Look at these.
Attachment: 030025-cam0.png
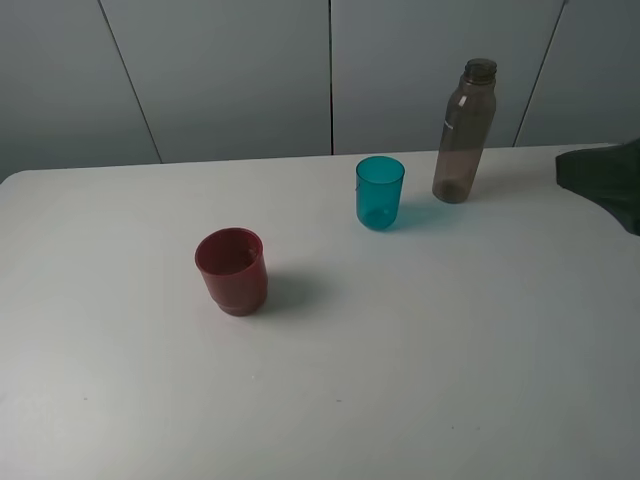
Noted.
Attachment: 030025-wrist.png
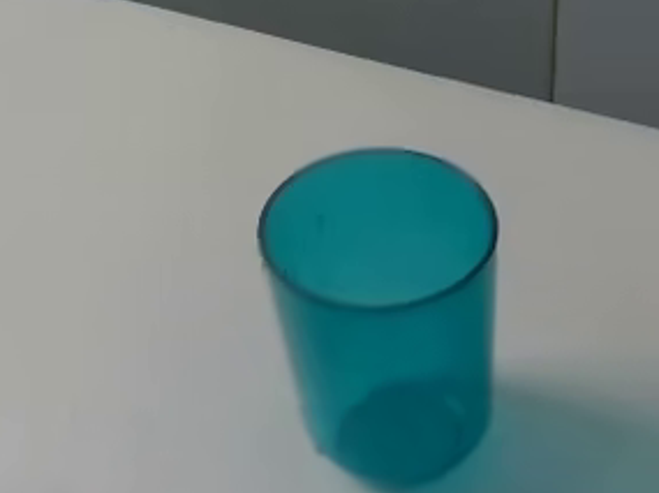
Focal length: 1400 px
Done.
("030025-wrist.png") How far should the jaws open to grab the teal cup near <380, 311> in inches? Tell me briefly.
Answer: Around 2.5 inches, I'd say.
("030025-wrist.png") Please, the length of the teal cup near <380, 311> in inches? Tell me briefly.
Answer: Roughly 4.5 inches.
